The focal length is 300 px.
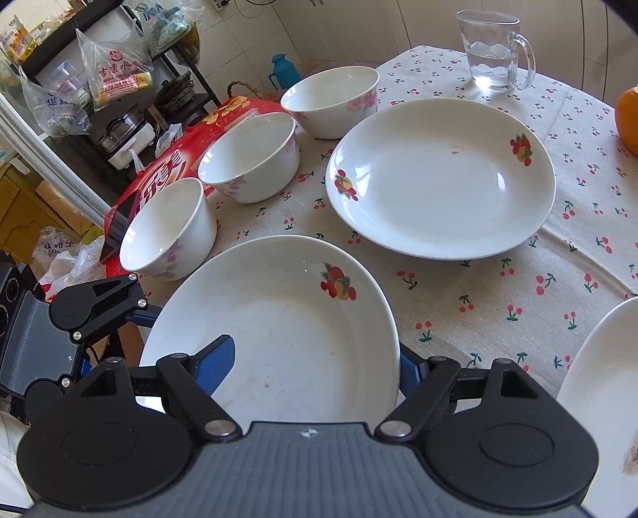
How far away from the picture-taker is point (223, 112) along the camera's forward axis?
0.542 meters

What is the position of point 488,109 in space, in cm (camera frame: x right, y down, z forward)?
(15.8, -14.6, 19.8)

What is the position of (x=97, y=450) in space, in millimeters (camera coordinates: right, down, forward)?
(-43, 36, 41)

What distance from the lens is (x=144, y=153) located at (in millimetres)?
1022

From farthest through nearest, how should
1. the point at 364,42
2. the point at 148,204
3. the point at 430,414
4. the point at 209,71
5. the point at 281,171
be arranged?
1. the point at 209,71
2. the point at 364,42
3. the point at 148,204
4. the point at 281,171
5. the point at 430,414

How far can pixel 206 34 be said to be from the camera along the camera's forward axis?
1.118m

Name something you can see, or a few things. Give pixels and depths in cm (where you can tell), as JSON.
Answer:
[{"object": "red bag", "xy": [180, 159], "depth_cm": 50.8}, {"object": "glass mug", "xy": [495, 52]}]

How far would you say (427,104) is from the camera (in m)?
0.230

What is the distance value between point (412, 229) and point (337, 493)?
197mm

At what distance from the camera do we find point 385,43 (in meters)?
1.015

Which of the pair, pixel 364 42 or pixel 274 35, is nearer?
pixel 364 42

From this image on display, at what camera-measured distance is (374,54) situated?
1.121 metres

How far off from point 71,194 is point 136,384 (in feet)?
2.906

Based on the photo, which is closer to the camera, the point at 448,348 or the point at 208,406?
the point at 208,406

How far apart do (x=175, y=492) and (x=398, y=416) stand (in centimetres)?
5.1

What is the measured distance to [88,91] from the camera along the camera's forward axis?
0.766 meters

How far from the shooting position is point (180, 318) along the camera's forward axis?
0.608 feet

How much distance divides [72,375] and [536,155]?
37.9 cm
